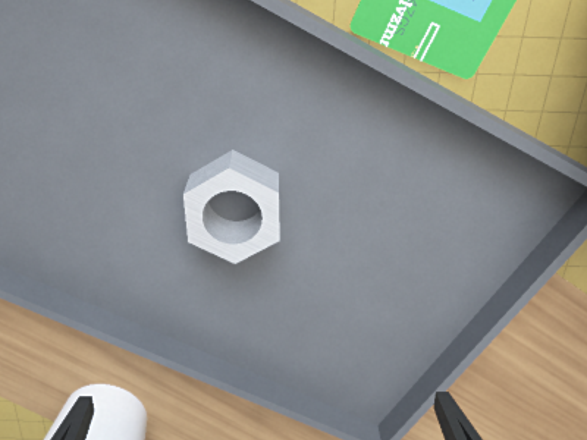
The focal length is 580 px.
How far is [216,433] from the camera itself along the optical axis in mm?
327

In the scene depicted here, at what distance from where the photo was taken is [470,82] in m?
0.237

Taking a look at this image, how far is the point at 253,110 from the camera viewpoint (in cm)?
23.6

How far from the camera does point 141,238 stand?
0.263 meters

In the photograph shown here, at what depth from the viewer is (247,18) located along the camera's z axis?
0.720 feet

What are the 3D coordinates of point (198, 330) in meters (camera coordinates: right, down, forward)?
(-0.048, 0.056, 0.289)

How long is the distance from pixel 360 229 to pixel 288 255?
0.115 ft

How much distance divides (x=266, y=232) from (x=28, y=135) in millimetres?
109

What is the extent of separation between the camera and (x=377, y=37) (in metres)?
0.227

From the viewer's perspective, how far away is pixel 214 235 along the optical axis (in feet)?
0.797

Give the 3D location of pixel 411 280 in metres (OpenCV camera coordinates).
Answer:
(0.055, 0.029, 0.277)

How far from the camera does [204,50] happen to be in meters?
0.225

